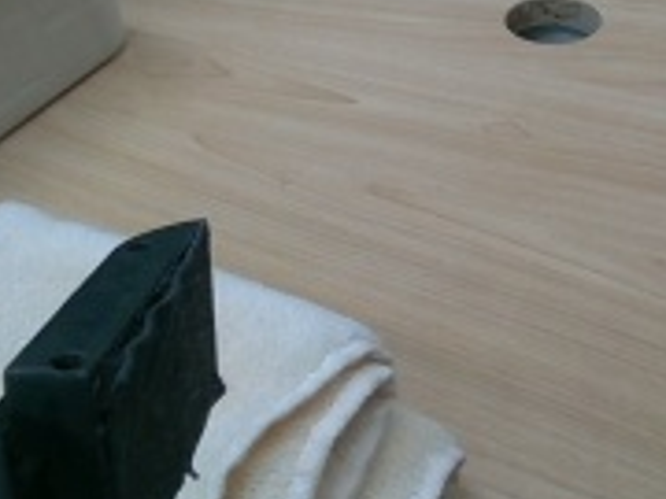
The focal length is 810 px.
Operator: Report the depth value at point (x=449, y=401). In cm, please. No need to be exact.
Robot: 25 cm
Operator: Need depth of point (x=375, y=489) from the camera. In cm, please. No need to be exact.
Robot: 20 cm
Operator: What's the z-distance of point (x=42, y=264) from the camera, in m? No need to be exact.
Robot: 0.24 m
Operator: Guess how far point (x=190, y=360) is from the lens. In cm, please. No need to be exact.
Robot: 9 cm
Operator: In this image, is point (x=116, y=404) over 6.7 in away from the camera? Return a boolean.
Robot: False
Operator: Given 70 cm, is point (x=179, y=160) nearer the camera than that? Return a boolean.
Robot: True
